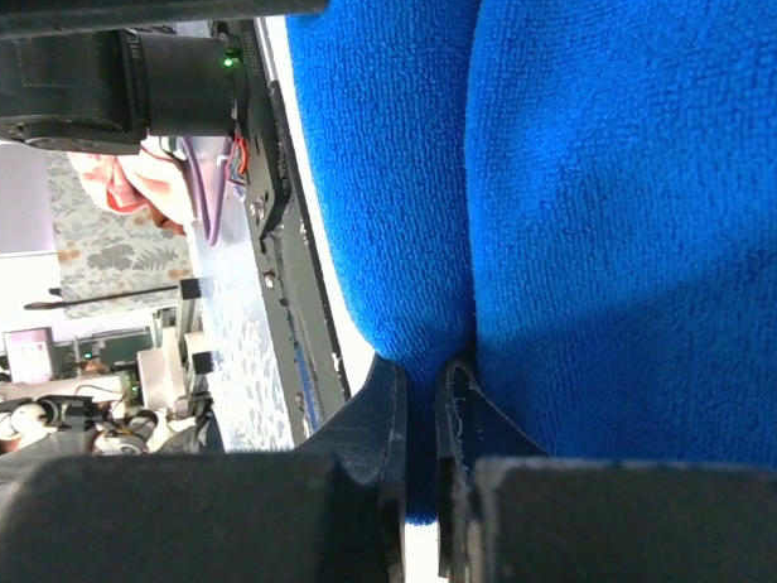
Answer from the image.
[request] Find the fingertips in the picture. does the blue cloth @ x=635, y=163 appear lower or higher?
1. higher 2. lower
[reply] 1
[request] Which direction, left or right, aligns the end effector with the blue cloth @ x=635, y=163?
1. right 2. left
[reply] 1
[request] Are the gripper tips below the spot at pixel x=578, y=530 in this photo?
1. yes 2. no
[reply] 2
